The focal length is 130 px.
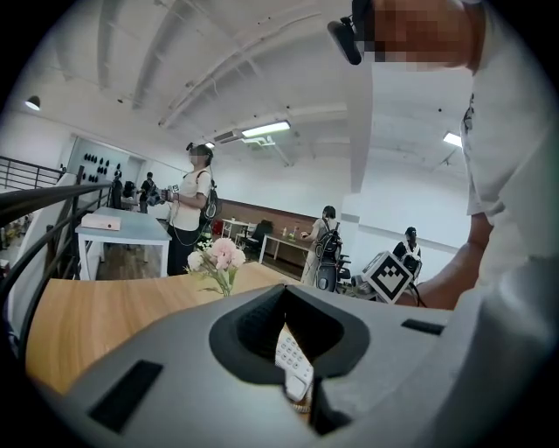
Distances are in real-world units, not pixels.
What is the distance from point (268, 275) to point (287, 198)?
10.017 feet

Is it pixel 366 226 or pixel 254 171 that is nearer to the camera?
pixel 366 226

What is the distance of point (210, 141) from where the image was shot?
3811 millimetres

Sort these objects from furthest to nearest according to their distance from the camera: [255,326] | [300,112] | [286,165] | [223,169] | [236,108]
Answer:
[223,169] > [286,165] > [236,108] > [300,112] > [255,326]

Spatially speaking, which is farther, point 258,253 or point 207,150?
point 258,253

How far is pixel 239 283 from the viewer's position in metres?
0.66

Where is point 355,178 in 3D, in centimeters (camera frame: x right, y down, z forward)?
(126.8, -73.3, 201.4)

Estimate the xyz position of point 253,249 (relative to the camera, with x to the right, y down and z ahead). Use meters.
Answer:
(-0.777, 0.808, 3.605)

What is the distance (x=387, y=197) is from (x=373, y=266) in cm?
323.4

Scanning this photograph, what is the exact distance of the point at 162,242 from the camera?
900mm

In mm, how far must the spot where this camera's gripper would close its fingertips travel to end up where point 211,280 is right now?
660

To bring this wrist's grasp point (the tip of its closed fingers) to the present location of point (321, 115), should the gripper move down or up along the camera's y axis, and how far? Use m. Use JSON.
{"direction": "up", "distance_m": 2.107}

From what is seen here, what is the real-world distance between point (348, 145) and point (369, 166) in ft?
2.36

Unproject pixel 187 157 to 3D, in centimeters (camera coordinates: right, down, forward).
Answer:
(-385.8, -259.2, 443.3)

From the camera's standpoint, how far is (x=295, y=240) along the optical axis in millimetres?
3065

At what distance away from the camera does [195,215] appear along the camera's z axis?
116.8cm

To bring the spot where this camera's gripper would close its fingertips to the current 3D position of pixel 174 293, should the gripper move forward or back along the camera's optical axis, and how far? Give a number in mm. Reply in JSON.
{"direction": "forward", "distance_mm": 290}

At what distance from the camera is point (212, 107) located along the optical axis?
250.3cm

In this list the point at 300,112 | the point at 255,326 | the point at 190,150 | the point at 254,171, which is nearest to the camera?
the point at 255,326

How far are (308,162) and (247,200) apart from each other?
2.33 m

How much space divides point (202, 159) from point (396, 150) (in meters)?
3.74

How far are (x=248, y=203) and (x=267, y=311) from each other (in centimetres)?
448.9

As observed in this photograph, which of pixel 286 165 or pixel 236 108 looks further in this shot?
pixel 286 165

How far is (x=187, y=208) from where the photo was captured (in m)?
1.10

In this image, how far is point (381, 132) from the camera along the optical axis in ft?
6.48

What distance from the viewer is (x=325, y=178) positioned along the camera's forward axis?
3.27 m

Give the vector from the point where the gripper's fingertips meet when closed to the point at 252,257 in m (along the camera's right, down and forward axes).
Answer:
(-0.747, 0.895, 3.189)
